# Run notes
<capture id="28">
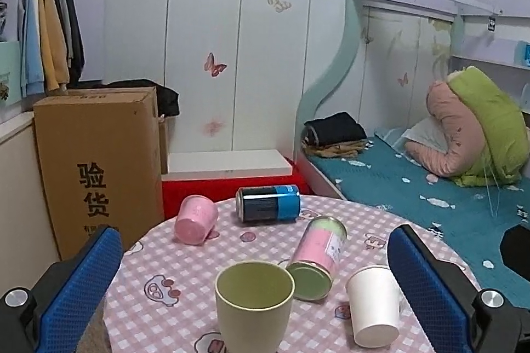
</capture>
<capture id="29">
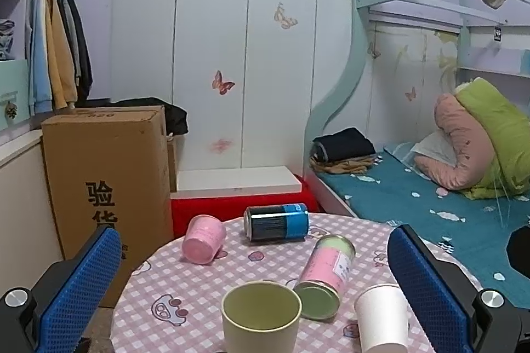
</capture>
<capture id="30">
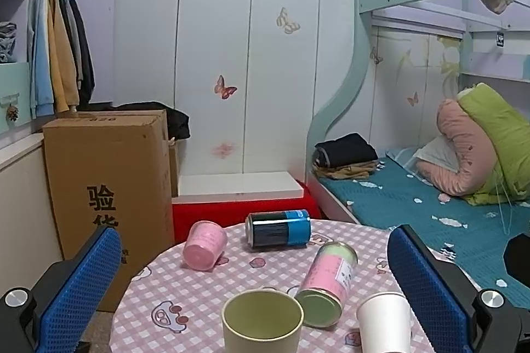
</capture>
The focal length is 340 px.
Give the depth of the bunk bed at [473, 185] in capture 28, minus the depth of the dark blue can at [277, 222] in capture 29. 821 mm
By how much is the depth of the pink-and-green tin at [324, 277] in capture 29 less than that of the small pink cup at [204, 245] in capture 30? 117 mm
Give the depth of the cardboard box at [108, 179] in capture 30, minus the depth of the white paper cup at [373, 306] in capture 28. 773 mm
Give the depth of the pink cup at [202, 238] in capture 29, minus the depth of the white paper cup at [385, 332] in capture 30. 211 mm
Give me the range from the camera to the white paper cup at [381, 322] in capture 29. 318 mm
